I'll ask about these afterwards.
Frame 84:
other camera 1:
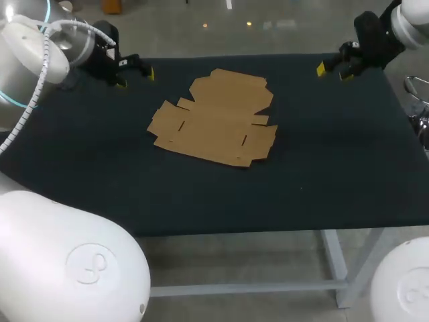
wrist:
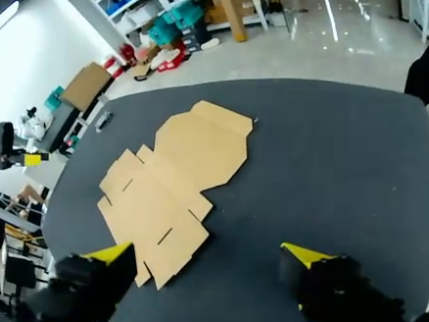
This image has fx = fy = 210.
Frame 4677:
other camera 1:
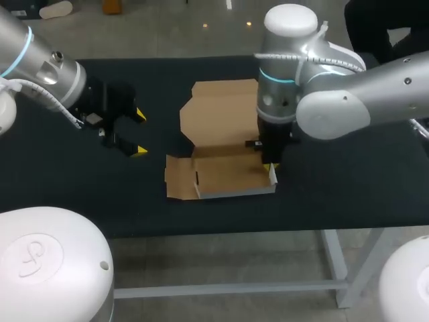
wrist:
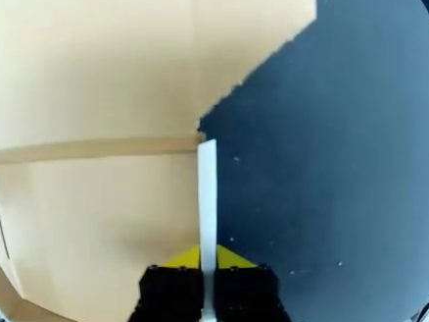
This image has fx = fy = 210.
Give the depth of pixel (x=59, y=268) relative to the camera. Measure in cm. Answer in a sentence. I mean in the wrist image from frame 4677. Looking through the camera, pixel (x=59, y=268) is about 10.2cm away.
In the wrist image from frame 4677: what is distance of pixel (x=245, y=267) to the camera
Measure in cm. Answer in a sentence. The camera sees pixel (x=245, y=267) at a depth of 7.2cm.
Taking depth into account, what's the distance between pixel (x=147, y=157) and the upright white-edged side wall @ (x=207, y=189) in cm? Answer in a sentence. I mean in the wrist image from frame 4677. The straight-line distance between pixel (x=147, y=157) and the upright white-edged side wall @ (x=207, y=189) is 5.0cm.
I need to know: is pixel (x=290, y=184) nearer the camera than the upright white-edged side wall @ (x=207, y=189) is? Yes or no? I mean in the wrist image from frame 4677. No
